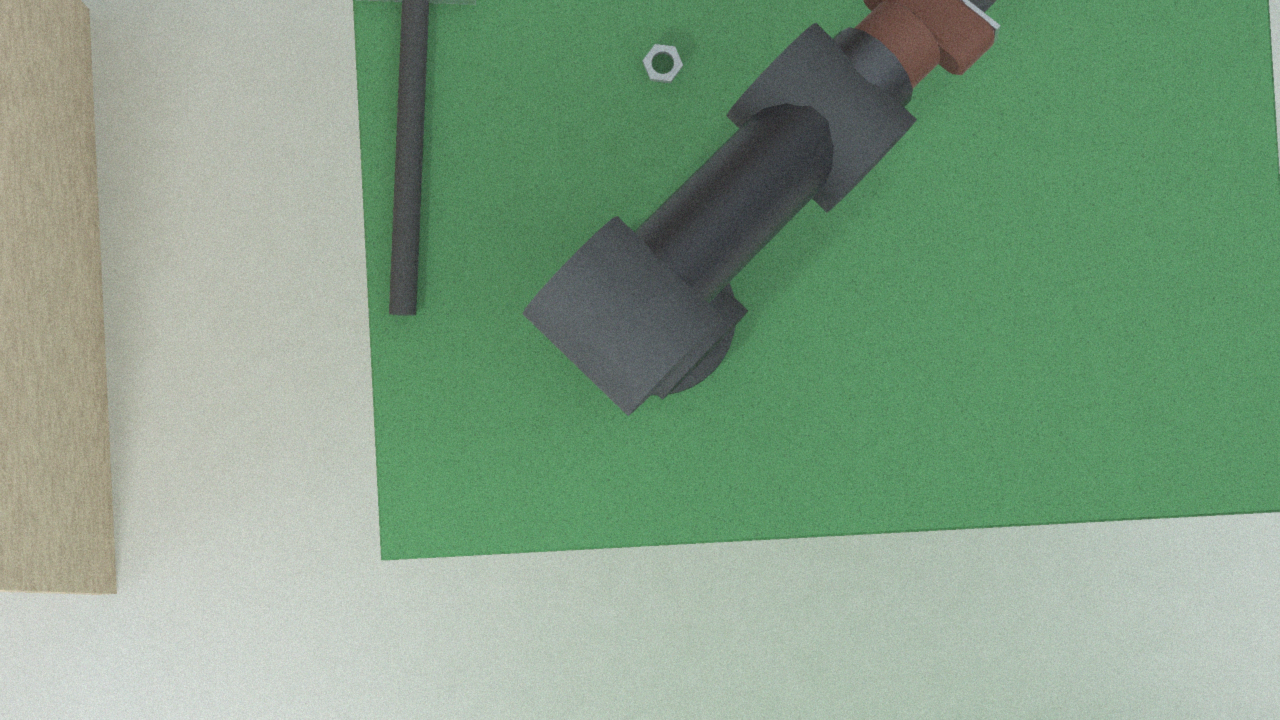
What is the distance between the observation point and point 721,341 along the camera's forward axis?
4.014 meters

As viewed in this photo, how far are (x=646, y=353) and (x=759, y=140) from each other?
0.252 meters

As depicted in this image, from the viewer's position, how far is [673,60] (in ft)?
13.314

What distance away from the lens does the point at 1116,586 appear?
4.781m

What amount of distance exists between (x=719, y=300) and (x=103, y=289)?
110.4 cm

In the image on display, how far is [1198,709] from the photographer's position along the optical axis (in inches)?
187.92

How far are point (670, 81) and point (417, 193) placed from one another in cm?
25.3

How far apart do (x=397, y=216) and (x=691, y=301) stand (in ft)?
1.818

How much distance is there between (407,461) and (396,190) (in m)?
0.247

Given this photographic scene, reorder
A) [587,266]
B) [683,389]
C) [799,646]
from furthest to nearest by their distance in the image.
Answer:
[799,646] > [683,389] > [587,266]

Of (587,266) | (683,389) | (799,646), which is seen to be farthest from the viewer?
(799,646)

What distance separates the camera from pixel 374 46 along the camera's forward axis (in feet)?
13.335

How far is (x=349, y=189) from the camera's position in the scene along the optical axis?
480.5cm

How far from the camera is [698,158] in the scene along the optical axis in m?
4.059

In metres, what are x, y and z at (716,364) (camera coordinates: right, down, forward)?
(0.069, 0.004, 4.015)

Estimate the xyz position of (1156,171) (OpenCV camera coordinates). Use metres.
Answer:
(0.473, -0.172, 4.058)

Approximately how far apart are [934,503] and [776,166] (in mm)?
500

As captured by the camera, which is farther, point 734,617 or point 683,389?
point 734,617

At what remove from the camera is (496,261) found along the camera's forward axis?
159.58 inches

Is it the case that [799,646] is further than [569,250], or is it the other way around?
[799,646]

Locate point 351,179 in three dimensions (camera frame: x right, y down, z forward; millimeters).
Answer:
(-313, -196, 4806)

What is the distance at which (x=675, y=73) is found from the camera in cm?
404.6

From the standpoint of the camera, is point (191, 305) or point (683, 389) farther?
point (191, 305)
